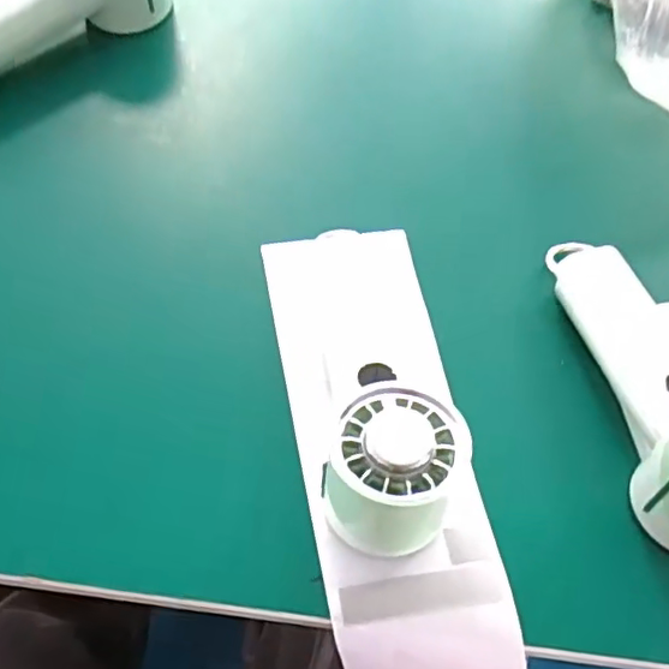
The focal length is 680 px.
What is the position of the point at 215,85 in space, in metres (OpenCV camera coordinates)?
(-0.093, -0.187, 0.557)

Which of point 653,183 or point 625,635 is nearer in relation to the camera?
point 625,635

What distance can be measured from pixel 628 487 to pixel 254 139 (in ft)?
1.269

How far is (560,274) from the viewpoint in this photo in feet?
1.356

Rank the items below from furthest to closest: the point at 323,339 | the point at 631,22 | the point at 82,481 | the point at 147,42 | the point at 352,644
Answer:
the point at 82,481 > the point at 147,42 > the point at 631,22 > the point at 323,339 > the point at 352,644

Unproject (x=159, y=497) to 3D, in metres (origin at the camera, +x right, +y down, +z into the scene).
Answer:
(-0.177, 0.166, 0.660)

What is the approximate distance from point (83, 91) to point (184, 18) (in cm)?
9.5

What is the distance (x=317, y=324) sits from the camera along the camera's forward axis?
39.8 cm

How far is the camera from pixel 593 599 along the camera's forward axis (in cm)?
33.4

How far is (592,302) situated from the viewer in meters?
0.397

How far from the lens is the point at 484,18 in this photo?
592 mm

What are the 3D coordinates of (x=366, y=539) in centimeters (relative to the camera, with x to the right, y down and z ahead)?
(1.6, 9.9, 31.5)

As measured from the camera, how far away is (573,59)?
577 mm

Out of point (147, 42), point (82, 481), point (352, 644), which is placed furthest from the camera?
point (82, 481)

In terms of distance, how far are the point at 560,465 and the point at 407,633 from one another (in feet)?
0.416

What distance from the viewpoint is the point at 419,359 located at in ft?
1.296

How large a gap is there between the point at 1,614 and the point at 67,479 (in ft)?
0.600

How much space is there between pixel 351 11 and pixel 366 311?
0.301 m

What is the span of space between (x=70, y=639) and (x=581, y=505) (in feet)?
1.291

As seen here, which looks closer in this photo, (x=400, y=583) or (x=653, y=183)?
(x=400, y=583)

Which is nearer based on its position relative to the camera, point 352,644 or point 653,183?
point 352,644

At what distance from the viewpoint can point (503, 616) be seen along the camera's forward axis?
319 mm

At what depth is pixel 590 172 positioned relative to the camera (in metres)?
0.552
